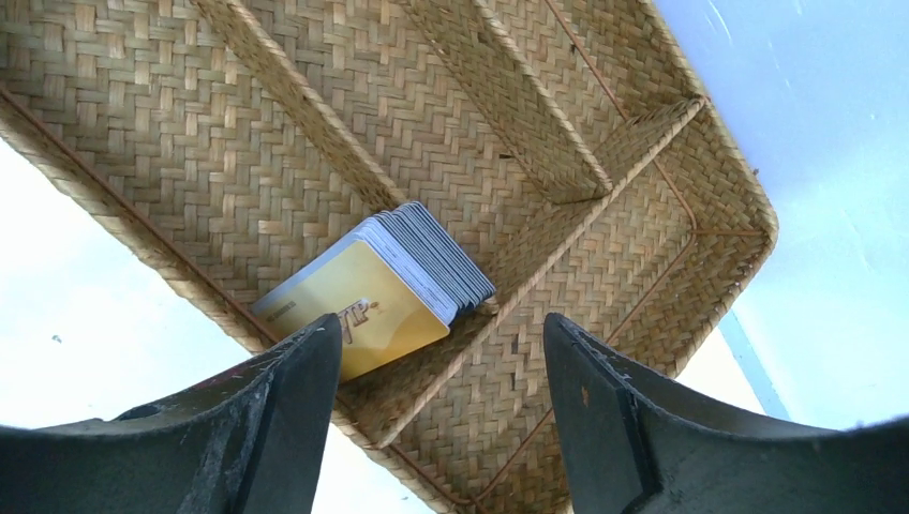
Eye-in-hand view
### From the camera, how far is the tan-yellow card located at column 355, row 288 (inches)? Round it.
about 8 inches

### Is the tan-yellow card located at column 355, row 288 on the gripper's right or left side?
left

